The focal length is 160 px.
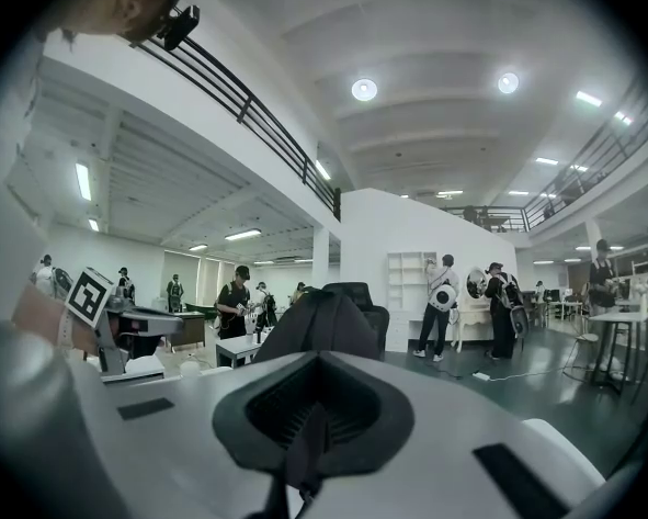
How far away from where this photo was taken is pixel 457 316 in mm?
2232

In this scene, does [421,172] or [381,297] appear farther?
[421,172]

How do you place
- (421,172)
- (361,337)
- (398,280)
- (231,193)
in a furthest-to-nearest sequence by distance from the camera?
(421,172) → (398,280) → (231,193) → (361,337)

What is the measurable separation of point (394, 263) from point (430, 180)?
3421 millimetres

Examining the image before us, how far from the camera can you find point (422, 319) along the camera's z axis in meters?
2.424

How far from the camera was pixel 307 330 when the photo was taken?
9.76 inches

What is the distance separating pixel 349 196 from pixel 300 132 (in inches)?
61.05

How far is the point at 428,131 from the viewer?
2901 millimetres

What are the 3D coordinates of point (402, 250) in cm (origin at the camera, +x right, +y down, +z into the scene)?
(141.6, -16.2, 280.4)

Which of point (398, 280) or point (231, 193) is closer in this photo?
point (231, 193)

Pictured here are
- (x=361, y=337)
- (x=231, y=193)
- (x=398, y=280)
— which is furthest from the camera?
(x=398, y=280)

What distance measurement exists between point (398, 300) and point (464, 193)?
436.9 cm

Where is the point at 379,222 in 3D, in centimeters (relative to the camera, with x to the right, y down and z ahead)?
(106.5, -71.4, 303.1)

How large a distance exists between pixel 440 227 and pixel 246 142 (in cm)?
317.1

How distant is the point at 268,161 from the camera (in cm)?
163.9

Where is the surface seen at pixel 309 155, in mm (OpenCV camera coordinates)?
(-239, -1770, 2547)

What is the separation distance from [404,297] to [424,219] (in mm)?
1467

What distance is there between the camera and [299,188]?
2.155 meters

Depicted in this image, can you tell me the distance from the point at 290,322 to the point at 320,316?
2.35 inches

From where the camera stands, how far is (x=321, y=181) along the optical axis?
2848 millimetres

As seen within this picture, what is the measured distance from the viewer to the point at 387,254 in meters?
2.897

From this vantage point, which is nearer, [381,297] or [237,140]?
[237,140]

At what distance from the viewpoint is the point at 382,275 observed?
2884 mm
